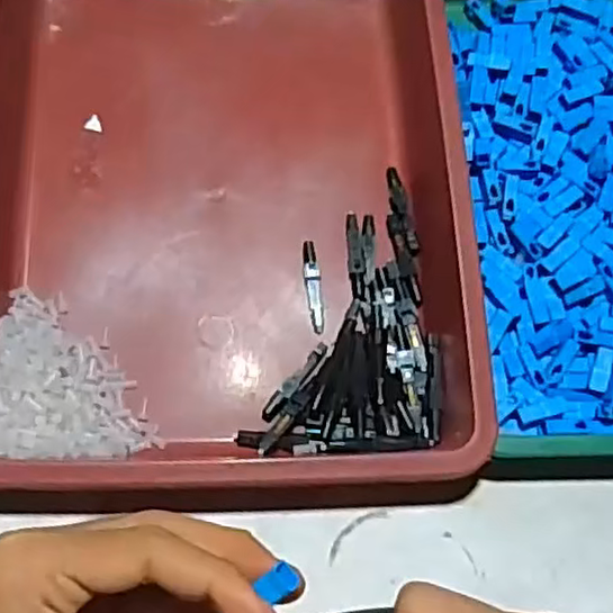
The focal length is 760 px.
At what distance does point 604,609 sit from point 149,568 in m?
0.229

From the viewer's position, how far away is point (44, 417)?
37.7 centimetres

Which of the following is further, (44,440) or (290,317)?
(290,317)

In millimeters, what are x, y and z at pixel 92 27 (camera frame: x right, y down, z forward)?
(-138, -180, 481)

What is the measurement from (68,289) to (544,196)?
277mm

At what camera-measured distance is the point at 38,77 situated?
457 mm

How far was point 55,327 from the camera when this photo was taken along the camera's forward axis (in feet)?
1.340

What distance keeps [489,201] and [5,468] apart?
29.4 cm

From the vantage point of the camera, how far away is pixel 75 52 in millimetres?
472

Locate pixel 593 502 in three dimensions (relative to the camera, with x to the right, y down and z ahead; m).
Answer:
(0.142, 0.098, 0.392)

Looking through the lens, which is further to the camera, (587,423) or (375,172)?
(375,172)

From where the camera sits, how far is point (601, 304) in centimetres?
43.4

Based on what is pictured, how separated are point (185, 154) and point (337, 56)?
11.8 centimetres

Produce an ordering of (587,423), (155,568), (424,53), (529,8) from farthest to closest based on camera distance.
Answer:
(529,8)
(424,53)
(587,423)
(155,568)

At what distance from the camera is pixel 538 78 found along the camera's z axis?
479mm

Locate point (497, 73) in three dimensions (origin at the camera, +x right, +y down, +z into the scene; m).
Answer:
(0.112, -0.138, 0.466)

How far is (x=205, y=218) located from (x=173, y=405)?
0.114m

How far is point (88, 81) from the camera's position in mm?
467

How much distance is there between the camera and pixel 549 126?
0.466 metres

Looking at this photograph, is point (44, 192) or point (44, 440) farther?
point (44, 192)

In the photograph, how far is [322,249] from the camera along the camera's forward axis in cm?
44.1

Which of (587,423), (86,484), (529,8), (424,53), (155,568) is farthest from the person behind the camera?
(529,8)

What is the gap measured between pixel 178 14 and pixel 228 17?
3.4 cm
